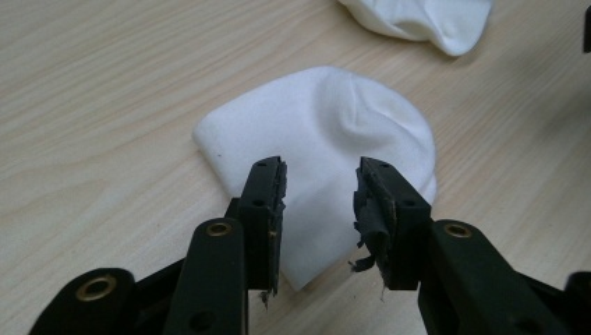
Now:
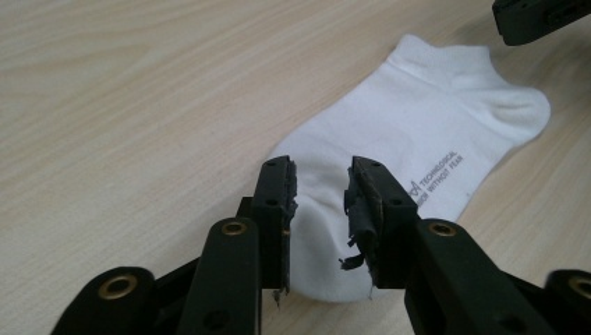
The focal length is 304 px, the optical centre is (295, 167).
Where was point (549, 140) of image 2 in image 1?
out of view
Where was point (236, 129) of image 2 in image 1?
hidden
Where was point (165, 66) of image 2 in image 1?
[123, 211]
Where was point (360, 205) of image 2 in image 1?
on the gripper
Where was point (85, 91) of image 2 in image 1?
[18, 261]
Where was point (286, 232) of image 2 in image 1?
on the gripper
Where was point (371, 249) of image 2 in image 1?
on the gripper
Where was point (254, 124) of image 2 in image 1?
hidden
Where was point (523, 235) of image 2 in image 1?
out of view
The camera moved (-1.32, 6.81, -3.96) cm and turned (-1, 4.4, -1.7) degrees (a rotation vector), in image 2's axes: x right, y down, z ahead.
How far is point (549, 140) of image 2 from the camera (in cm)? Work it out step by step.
In image 1: out of view, so can't triangulate
Estimated depth ≈ 17.3 cm
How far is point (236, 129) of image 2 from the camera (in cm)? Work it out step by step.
In image 1: hidden, so can't triangulate
Estimated depth ≈ 14.8 cm
